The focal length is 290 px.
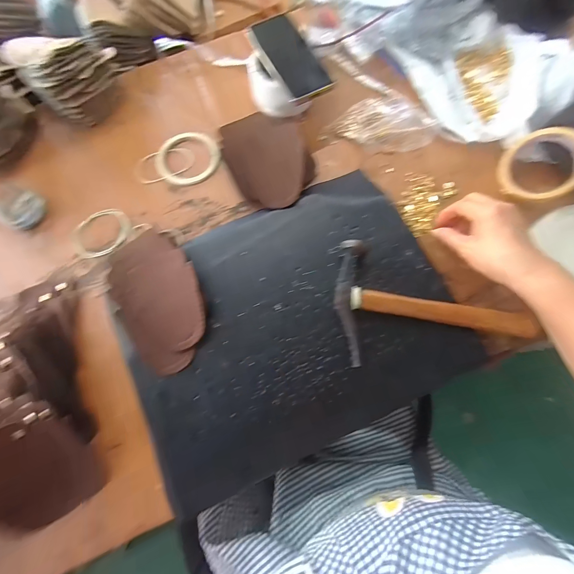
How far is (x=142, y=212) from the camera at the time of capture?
44.2cm

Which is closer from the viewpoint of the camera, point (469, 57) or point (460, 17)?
point (460, 17)

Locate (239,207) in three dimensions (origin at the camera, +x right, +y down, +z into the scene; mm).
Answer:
(-72, -120, 441)

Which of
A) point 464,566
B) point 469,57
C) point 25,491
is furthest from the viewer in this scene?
point 469,57

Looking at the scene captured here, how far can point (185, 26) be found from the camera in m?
0.545

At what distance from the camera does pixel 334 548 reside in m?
0.249

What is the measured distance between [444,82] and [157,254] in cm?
52.8

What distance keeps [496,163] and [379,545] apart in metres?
0.490

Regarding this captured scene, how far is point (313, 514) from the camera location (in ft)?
1.198

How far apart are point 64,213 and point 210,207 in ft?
0.760

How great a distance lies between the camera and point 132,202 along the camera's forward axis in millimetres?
447

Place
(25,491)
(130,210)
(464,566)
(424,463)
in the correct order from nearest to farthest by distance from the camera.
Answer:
(464,566) < (25,491) < (424,463) < (130,210)

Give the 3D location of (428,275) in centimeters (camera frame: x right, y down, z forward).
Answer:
(18.4, -1.6, 37.9)

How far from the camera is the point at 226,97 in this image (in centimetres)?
50.1

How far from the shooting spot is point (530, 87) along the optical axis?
0.422 m

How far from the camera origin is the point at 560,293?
0.983ft

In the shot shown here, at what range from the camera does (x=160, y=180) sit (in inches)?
18.03

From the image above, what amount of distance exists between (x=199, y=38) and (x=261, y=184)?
389mm

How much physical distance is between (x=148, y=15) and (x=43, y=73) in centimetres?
22.4

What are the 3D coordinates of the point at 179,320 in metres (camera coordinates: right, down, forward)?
(-0.133, 0.042, 0.361)

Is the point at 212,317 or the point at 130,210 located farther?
the point at 130,210

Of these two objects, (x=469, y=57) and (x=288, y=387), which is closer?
(x=288, y=387)

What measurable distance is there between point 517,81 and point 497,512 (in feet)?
1.867
